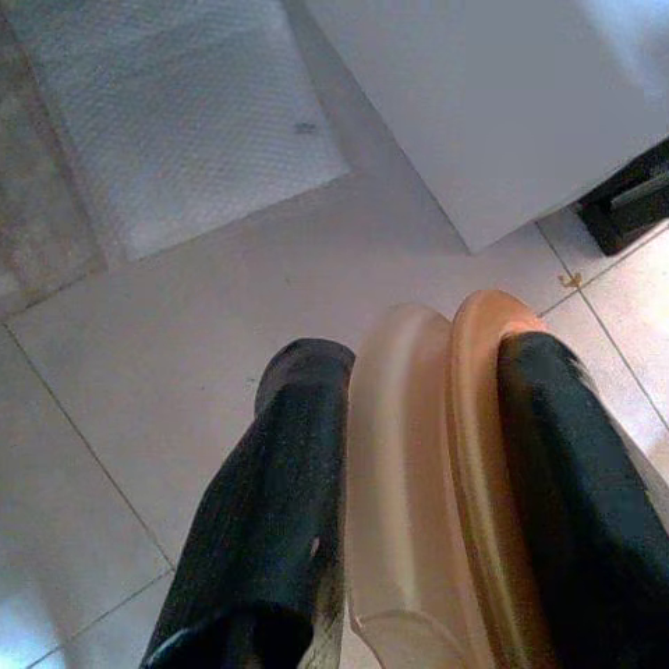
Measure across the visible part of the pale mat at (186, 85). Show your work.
Actual size: about 29.3 cm
Edge pixels: (59, 137), (294, 41)
Size in pixels = sqrt((294 - 59)^2 + (137 - 41)^2) = 254 px
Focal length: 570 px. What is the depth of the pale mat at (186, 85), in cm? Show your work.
Depth = focal length * actual size / size in pixels = 570 * 29.3 / 254 = 65.8 cm
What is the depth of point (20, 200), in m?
0.630
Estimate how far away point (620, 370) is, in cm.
72.3
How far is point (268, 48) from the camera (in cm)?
66.7
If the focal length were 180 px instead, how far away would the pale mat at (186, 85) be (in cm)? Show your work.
Depth = focal length * actual size / size in pixels = 180 * 29.3 / 254 = 20.8 cm
